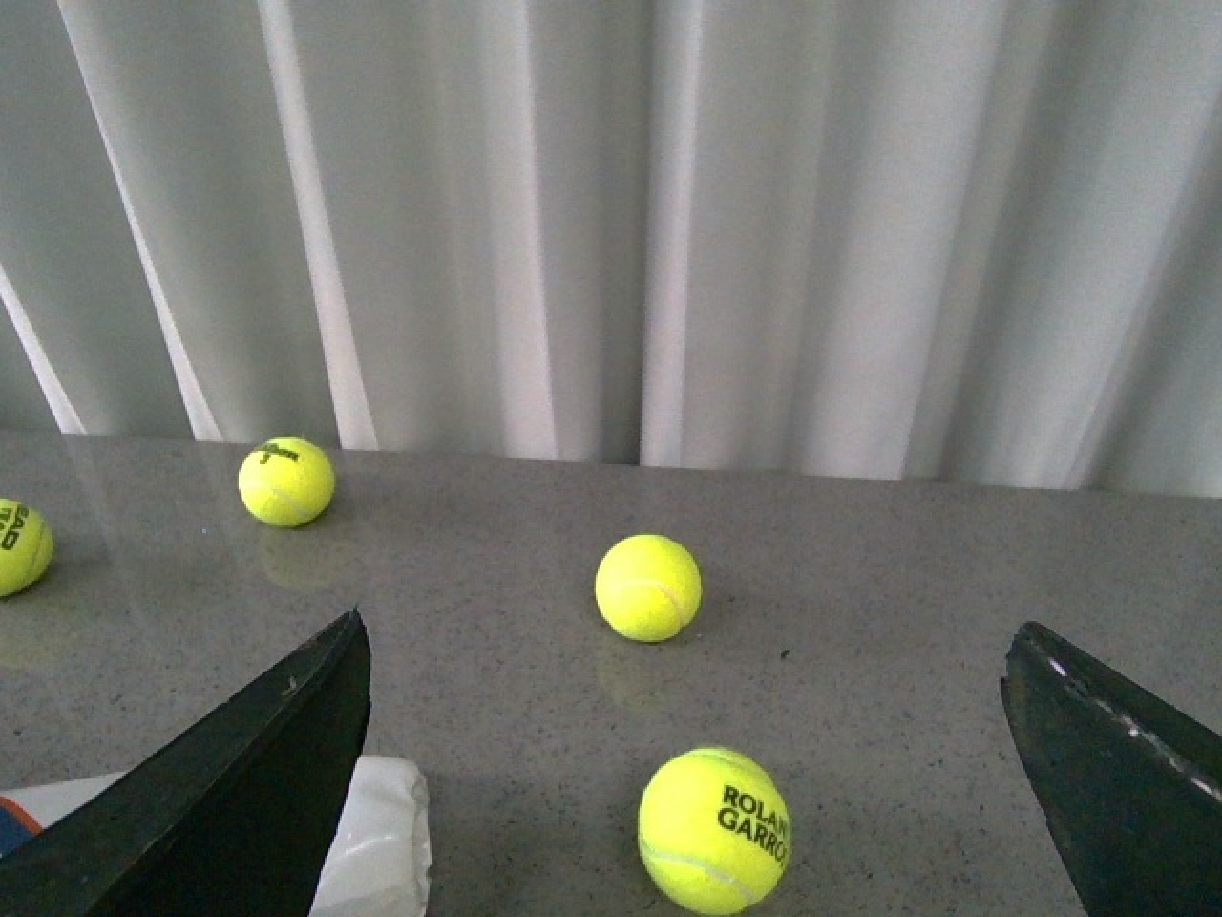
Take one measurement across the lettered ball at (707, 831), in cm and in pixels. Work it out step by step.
True span: about 6.7 cm
Endpoints: (638, 831), (791, 831)
Apparent span = 791 - 638 = 153 px
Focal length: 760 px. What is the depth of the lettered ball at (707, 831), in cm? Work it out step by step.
Depth = focal length * true span / apparent span = 760 * 6.7 / 153 = 33.3 cm
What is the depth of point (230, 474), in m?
0.678
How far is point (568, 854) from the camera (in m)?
0.368
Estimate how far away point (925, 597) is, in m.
0.544
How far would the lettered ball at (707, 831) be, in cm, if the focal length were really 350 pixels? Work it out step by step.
Depth = focal length * true span / apparent span = 350 * 6.7 / 153 = 15.3 cm
